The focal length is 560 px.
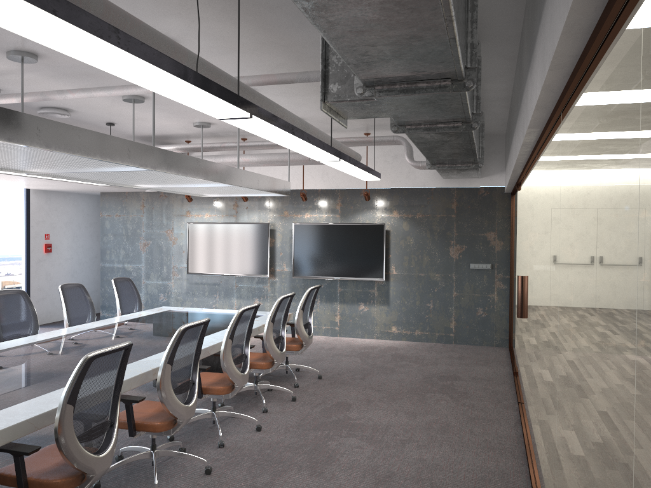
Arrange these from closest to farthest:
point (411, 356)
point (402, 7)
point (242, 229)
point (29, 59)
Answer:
1. point (402, 7)
2. point (29, 59)
3. point (411, 356)
4. point (242, 229)

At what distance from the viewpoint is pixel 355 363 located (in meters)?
7.71

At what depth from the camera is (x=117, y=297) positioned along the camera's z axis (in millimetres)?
7314

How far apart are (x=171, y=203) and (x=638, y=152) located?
990 cm

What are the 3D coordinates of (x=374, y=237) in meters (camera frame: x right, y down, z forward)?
(0.81, -0.10, 9.33)

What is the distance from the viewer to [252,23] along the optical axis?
4207mm

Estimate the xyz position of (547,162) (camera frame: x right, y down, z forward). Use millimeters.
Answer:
(1369, -499, 3473)

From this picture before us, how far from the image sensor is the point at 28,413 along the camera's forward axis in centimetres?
320

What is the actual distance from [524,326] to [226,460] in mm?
3096

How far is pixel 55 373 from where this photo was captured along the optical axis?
4.12 m

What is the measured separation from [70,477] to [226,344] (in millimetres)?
1832

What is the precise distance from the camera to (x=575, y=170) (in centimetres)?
234

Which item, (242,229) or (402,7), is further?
(242,229)

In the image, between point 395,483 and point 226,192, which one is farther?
point 226,192

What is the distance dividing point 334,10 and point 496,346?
25.1 feet

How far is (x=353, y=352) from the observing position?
27.7 ft

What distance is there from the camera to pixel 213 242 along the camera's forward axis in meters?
10.2

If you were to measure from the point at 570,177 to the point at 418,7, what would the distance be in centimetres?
98

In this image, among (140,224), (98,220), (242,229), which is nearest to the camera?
(242,229)

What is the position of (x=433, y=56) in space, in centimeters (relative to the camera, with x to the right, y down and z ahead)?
(54, -94, 282)

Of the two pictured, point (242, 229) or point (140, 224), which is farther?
point (140, 224)

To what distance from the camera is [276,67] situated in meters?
5.34

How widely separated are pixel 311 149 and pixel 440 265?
17.2ft
